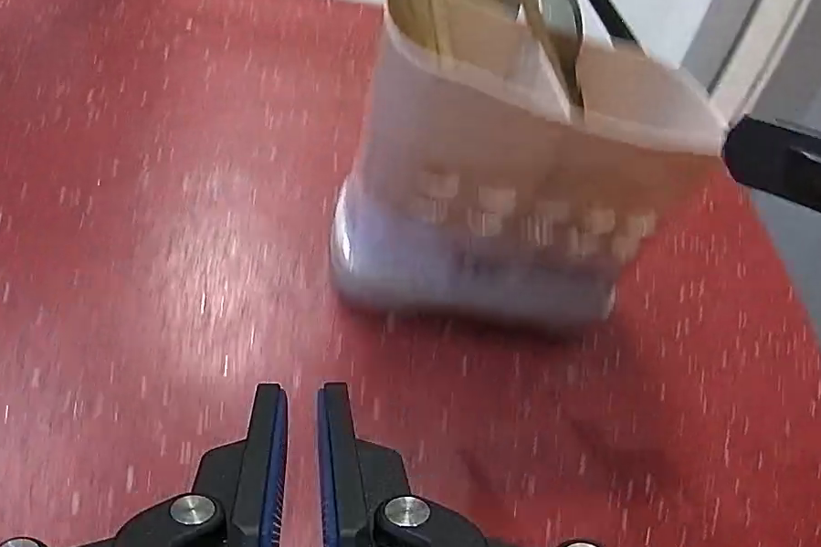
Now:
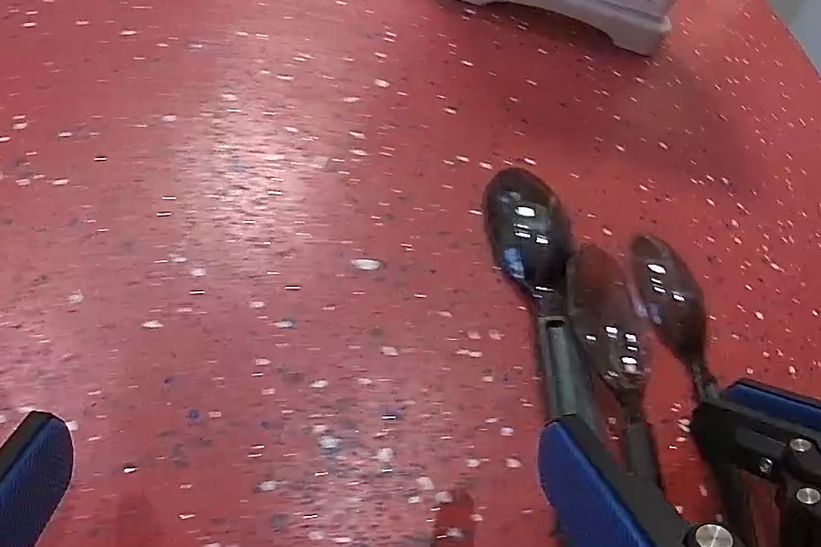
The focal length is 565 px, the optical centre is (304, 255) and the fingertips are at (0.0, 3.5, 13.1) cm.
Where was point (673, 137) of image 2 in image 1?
[601, 441]
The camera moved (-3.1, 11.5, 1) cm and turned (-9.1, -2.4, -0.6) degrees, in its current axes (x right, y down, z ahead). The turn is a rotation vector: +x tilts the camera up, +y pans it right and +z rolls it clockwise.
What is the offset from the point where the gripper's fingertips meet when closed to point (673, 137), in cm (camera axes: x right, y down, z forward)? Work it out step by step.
Same point in image 1: (601, 441)
Lens distortion: too large to triangulate
Depth by eye ≈ 23.0 cm
Right of the camera ≈ 18.1 cm
Down from the camera ≈ -5.8 cm
From the fingertips = (right, down, depth) - fingertips = (18.1, -5.8, 23.0) - (0.0, 3.5, 13.1) = (18.1, -9.3, 9.9) cm
Is that point where the fingertips would close? no
